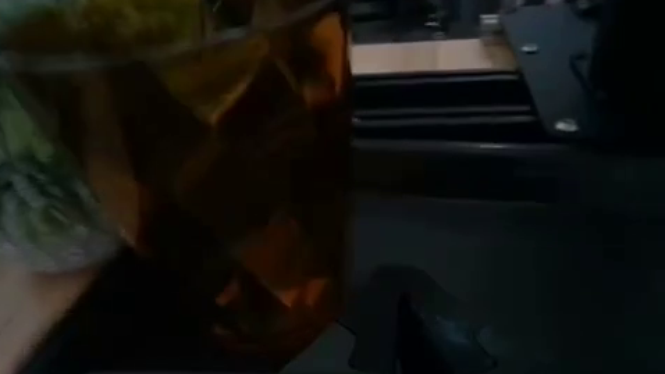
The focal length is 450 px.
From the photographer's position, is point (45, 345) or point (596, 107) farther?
point (596, 107)

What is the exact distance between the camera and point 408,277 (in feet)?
0.31

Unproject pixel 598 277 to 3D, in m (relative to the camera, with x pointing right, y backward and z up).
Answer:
(0.100, -0.161, -0.034)

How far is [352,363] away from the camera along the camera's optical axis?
60 mm

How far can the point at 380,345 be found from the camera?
65 mm

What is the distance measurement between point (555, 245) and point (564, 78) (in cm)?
12.1

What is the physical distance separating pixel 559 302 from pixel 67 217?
0.577 feet

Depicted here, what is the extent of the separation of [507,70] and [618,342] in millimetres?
192

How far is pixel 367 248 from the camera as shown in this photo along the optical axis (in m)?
0.19

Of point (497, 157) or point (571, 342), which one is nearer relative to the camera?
point (571, 342)

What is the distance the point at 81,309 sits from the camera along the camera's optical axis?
0.16m

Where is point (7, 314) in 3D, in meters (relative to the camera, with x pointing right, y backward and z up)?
(-0.137, -0.194, -0.054)

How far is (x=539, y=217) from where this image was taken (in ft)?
0.63

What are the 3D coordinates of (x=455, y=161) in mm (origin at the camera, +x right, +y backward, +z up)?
(59, -213, 12)

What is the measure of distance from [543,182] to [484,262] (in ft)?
0.18

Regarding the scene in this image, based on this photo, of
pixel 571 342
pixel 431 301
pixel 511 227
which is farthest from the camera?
pixel 511 227

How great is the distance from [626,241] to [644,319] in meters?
0.04

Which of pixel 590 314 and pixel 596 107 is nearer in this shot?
pixel 590 314

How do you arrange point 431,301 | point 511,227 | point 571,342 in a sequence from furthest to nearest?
point 511,227
point 571,342
point 431,301

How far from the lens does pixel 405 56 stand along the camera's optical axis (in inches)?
14.37

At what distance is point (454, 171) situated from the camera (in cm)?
21.3

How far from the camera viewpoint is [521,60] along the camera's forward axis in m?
0.28

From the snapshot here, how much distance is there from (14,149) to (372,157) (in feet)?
0.47
